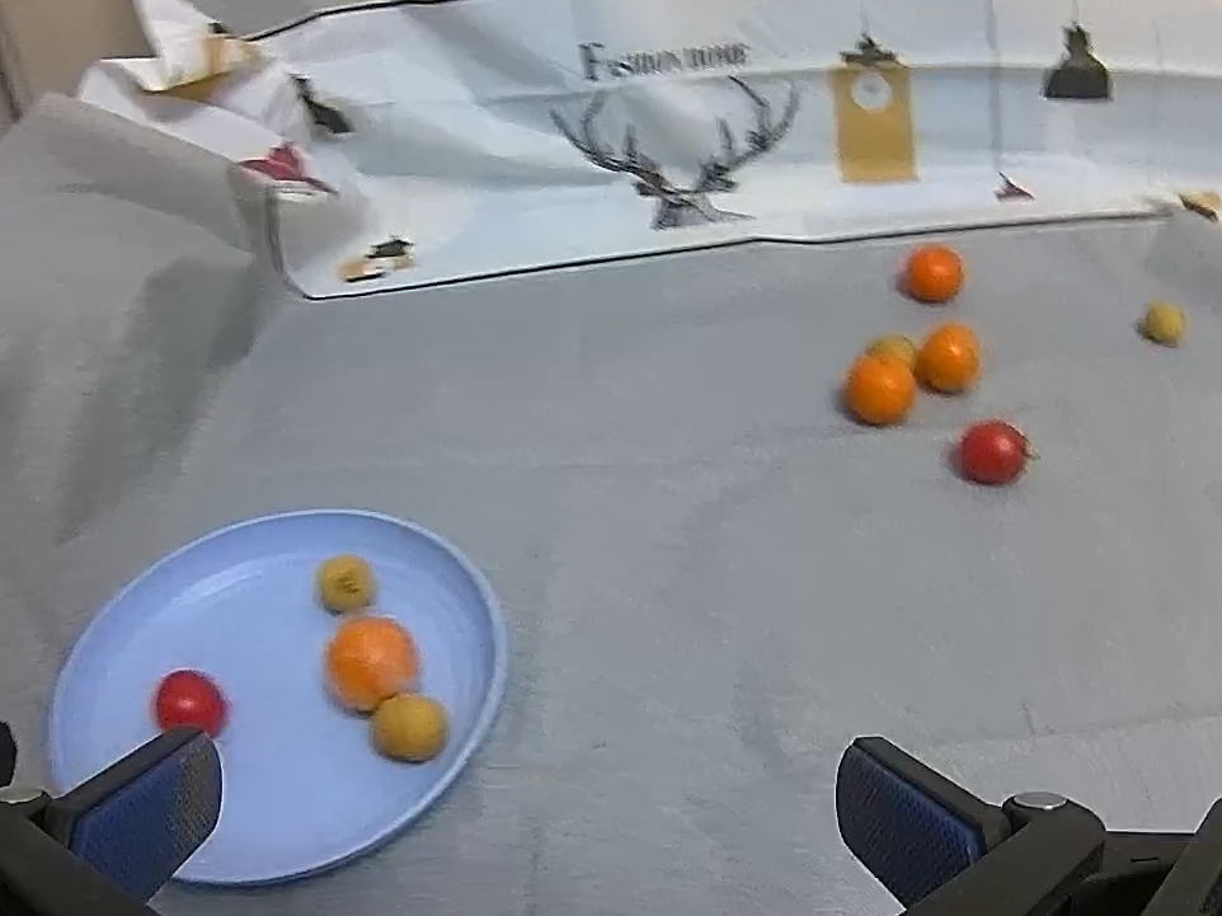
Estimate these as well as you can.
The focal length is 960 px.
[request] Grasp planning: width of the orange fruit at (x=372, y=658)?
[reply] 0.039m
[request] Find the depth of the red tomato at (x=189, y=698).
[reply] 0.372m
